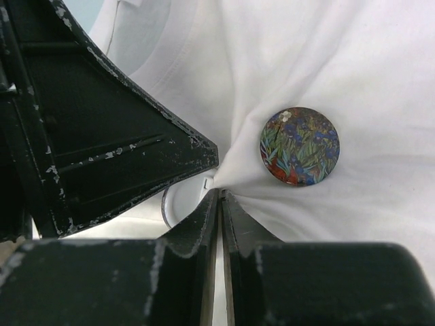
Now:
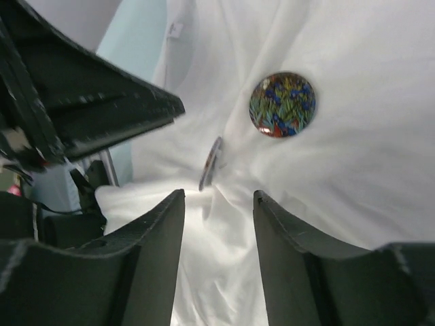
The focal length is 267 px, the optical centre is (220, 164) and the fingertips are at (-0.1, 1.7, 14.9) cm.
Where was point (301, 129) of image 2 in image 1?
[321, 179]
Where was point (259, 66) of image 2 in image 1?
[281, 96]
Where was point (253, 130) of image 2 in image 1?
[261, 168]
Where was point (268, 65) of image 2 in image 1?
[292, 96]
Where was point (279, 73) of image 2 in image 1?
[303, 108]
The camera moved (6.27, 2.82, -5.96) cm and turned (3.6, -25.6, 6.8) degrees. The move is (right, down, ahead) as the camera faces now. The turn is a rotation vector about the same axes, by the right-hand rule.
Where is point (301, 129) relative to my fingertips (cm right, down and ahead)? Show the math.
Same point in image 1: (321, 179)
Lens distortion: small
With the camera's turn undone = (321, 179) rotated by (-3.6, 25.6, -6.8) degrees = (503, 179)
Disparity in x = 503 - 301 = 202 px
Pixels from centre = 503 - 220 = 283 px
Depth = (focal length · move right - pixels from centre · move ahead) / disparity = (267 · 6.27 - 283 · (-5.96)) / 202 = (1674.09 - (-1686.68)) / 202 = 3360.77 / 202 = 16.6 cm
Right of the camera = (x - centre x) · depth / focal length = (301 - 220) · 16.6 / 267 = 5.0 cm
Down from the camera = (y - centre y) · depth / focal length = (129 - 164) · 16.6 / 267 = -2.2 cm
From the fingertips = (right, down, depth) - fingertips = (5.0, -2.2, 16.6) - (-0.1, 1.7, 14.9) = (5.1, -3.9, 1.7) cm
Would the fingertips close on that exact spot? no
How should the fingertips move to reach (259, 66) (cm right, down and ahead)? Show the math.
Same point in image 1: (281, 96)
Lens distortion: small
With the camera's turn undone = (281, 96) rotated by (-3.6, 25.6, -6.8) degrees = (419, 84)
Disparity in x = 419 - 259 = 160 px
Pixels from centre = 419 - 220 = 199 px
Depth = (focal length · move right - pixels from centre · move ahead) / disparity = (267 · 6.27 - 199 · (-5.96)) / 160 = (1674.09 - (-1186.04)) / 160 = 2860.13 / 160 = 17.9 cm
Right of the camera = (x - centre x) · depth / focal length = (259 - 220) · 17.9 / 267 = 2.6 cm
Down from the camera = (y - centre y) · depth / focal length = (66 - 164) · 17.9 / 267 = -6.6 cm
From the fingertips = (right, down, depth) - fingertips = (2.6, -6.6, 17.9) - (-0.1, 1.7, 14.9) = (2.7, -8.3, 3.0) cm
Would the fingertips close on that exact spot? no
